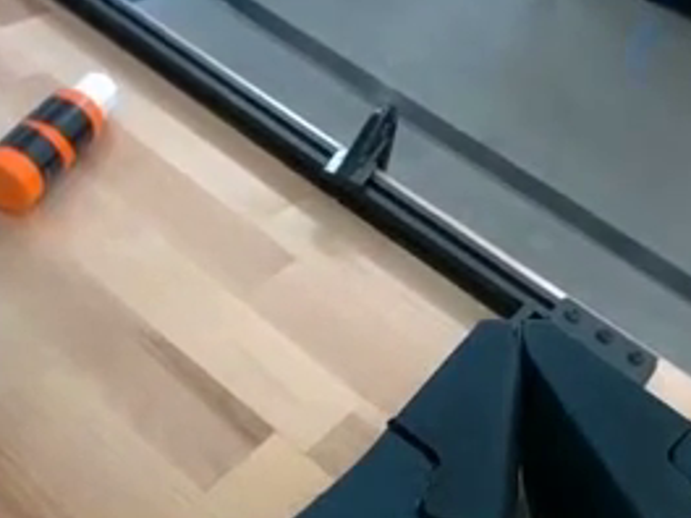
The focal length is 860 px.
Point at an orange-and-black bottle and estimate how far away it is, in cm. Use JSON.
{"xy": [24, 163], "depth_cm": 44.1}
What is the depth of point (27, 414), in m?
0.375
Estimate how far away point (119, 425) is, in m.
0.381
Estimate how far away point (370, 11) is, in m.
2.413
